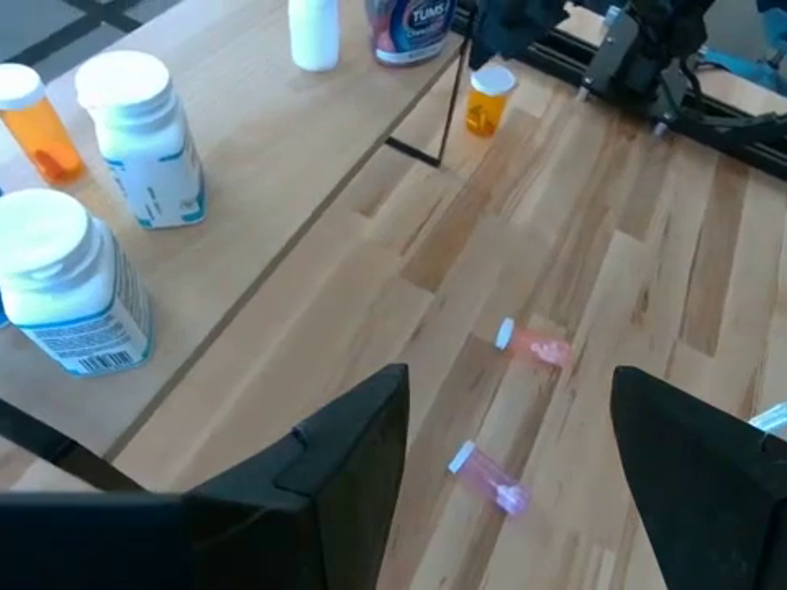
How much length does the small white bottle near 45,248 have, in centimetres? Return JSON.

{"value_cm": 8.9}

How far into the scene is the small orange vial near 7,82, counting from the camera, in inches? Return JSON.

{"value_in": 10.2}

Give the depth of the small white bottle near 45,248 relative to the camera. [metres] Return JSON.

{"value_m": 0.198}

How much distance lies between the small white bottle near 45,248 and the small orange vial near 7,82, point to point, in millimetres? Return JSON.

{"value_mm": 126}

